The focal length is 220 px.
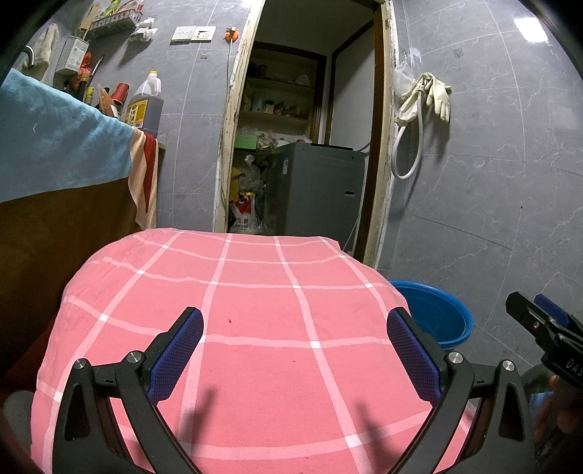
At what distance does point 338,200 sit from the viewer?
1.32 m

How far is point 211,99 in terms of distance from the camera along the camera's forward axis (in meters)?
0.65

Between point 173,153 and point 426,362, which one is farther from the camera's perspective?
point 173,153

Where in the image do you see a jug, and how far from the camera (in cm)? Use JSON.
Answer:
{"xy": [146, 106], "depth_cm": 45.2}

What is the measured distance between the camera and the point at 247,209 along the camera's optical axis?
170.7cm

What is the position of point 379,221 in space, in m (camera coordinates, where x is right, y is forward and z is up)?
(0.411, 1.011, 0.114)

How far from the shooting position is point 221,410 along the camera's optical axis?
114mm

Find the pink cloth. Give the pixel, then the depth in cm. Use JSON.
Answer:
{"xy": [255, 310], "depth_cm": 22.5}

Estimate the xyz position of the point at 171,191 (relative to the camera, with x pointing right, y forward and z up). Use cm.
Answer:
(-44.0, 70.4, 19.4)

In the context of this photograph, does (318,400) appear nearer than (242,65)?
Yes

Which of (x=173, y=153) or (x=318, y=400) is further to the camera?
(x=173, y=153)

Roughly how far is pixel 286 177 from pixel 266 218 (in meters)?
0.48

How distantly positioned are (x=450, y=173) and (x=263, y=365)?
3.092 feet

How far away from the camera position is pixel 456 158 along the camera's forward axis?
66.9 cm

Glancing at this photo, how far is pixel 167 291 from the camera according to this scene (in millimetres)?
227

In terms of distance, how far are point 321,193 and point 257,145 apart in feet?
3.04

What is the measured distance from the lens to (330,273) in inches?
13.50

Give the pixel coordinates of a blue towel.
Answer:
(55, 139)

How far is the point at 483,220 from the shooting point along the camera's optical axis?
0.57 metres

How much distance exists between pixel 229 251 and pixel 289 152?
0.95m
